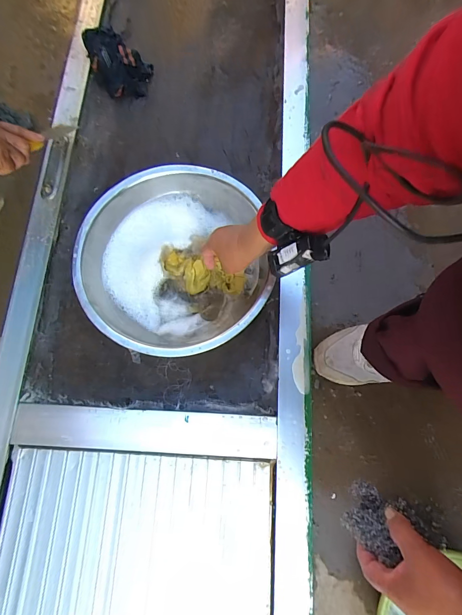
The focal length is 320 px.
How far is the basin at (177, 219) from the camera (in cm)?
58.0
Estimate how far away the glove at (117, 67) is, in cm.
71.1
